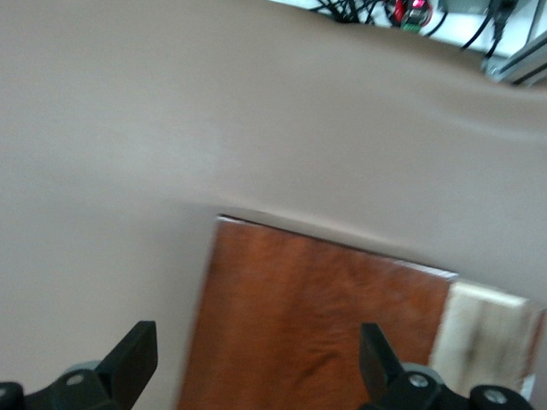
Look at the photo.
Query: Range to the spot at (279,308) (cm)?
Result: 37.2 cm.
Query: does the spot at (456,98) sit further than 80 cm away from the lens
Reply YES or NO.
Result: NO.
Query: Give me the range from the camera to the spot at (433,383). Give it in cm.
Result: 10.1 cm.
Query: Between the spot at (442,139) and the spot at (451,12), what's the distance (cm)?
Result: 20.6 cm.
Query: Give me the range from the camera to the spot at (451,12). Give it in cm.
Result: 55.7 cm.
